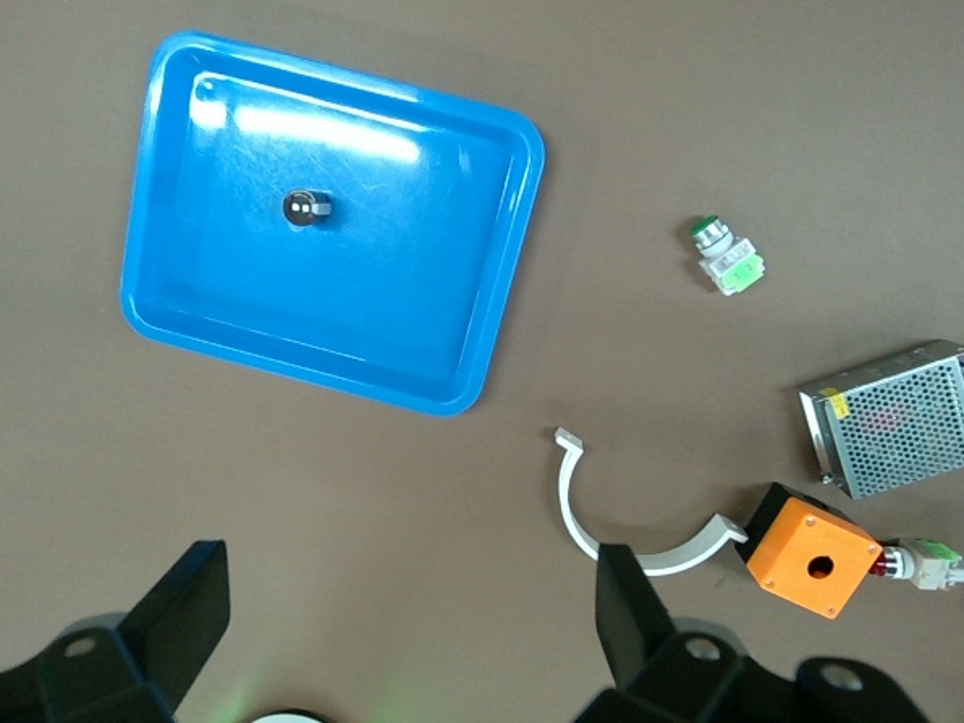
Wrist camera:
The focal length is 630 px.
To be level with the blue tray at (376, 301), the gripper must still advance 16 in.
The blue tray lies to the gripper's left.
Seen from the hand camera, aiming at the blue tray calls for a shift up.
